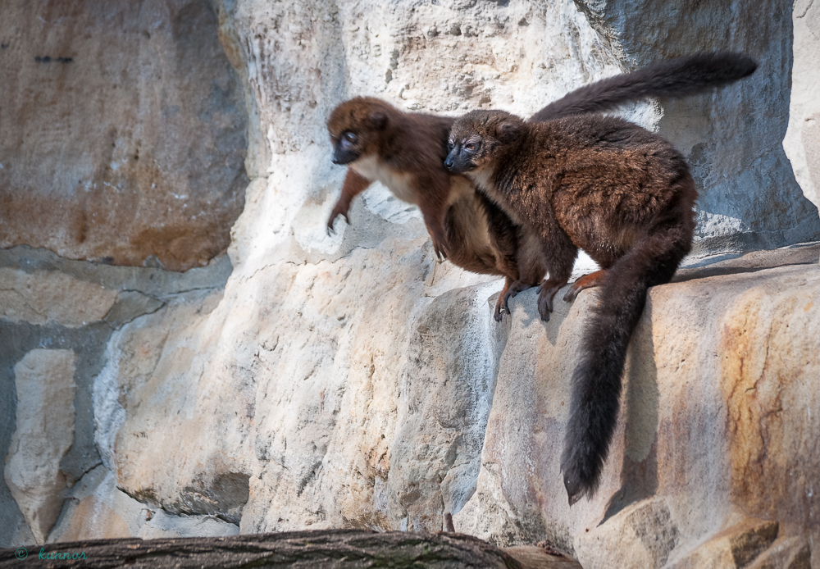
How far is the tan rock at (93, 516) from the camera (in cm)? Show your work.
Opposite edges: (57, 539), (130, 534)
True span ≈ 10.3 cm
Span in pixels = sqrt((130 - 57)^2 + (539 - 534)^2) = 73 px
Focal length ≈ 7070 px
Distance from the camera = focal length * true span / span in pixels = 7070 * 10.3 / 73 = 997.5 cm
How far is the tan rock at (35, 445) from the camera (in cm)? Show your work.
Opposite edges: (57, 349), (38, 543)
True span ≈ 27.9 cm
Span in pixels = sqrt((57 - 38)^2 + (543 - 349)^2) = 195 px
Distance from the camera = focal length * true span / span in pixels = 7070 * 27.9 / 195 = 1011.6 cm
